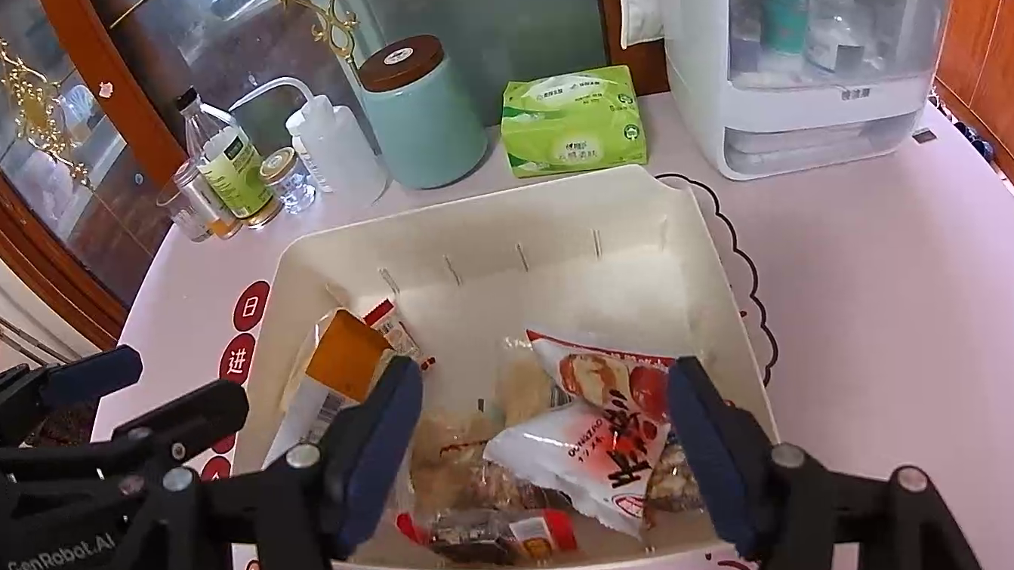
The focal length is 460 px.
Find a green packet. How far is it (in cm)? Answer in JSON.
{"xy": [569, 123], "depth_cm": 39.9}
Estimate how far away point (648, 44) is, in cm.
44.5
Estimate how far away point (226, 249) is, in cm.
48.9
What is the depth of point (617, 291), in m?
0.346
